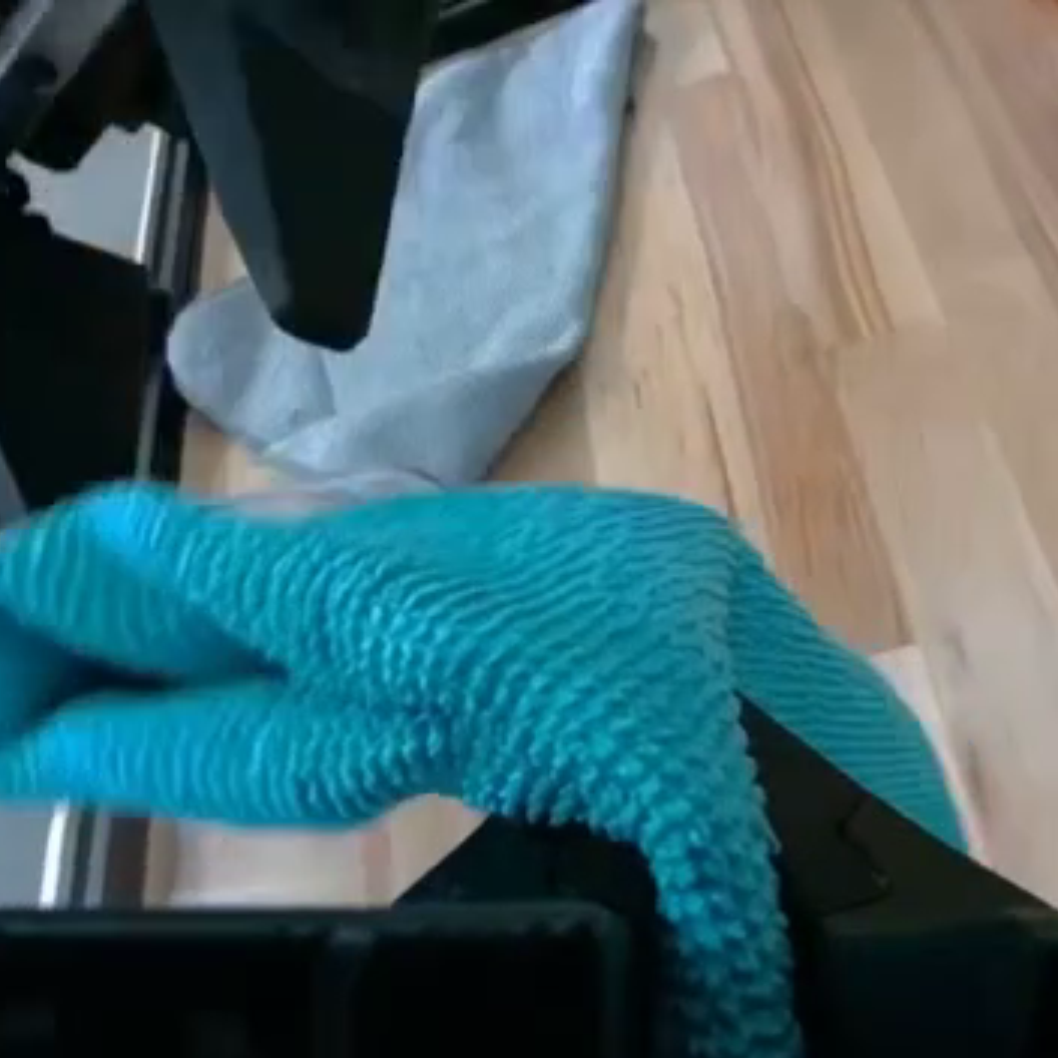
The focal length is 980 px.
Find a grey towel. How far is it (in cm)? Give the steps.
Pixel: (446, 256)
Edges: (266, 461), (628, 104)
Apparent size = sqrt((628 - 266)^2 + (461 - 104)^2) = 508 px
Real size ≈ 22.6 cm
Depth = focal length * real size / apparent size = 980 * 22.6 / 508 = 43.6 cm
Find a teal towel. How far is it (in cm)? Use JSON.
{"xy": [374, 677], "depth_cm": 8.4}
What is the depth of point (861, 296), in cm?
36.1
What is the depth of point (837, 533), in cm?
32.0
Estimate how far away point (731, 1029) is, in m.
0.062
